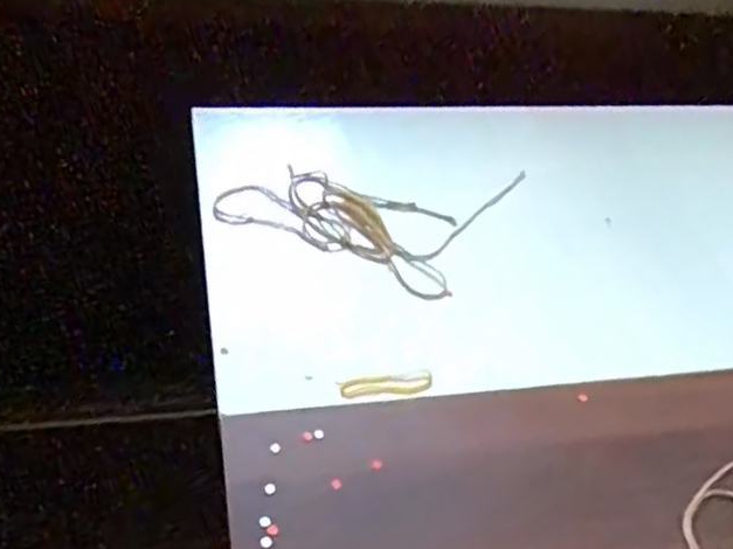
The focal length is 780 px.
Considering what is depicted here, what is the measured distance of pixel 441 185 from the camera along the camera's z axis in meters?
0.66

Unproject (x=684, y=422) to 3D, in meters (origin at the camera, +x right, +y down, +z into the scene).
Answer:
(0.186, 0.087, 0.458)

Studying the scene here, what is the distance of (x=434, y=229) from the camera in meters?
0.55

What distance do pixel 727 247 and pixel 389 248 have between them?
0.42m

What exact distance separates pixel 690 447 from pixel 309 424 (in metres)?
0.22

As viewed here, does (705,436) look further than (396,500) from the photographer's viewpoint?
Yes

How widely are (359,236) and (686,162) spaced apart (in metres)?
0.39

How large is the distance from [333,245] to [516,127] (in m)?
0.25

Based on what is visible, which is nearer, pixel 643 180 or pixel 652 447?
pixel 652 447

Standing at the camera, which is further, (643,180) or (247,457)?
(643,180)

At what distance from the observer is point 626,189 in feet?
2.45

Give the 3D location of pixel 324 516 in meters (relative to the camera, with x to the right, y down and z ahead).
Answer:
(-0.021, 0.121, 0.390)

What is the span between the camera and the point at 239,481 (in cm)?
39.4

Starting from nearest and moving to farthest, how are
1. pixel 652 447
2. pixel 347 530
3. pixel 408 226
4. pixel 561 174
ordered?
pixel 347 530
pixel 652 447
pixel 408 226
pixel 561 174

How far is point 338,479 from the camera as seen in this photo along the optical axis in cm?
40.2

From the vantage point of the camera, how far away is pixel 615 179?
741 mm

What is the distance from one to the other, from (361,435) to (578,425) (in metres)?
0.13

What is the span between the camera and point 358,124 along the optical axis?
2.076ft

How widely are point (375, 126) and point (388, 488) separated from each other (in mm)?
328

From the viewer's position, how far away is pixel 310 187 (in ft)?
1.84

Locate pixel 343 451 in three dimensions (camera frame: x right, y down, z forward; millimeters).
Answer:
(-12, 93, 411)

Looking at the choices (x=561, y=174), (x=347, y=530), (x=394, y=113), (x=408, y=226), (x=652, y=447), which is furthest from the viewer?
(x=561, y=174)

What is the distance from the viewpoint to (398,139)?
25.30 inches
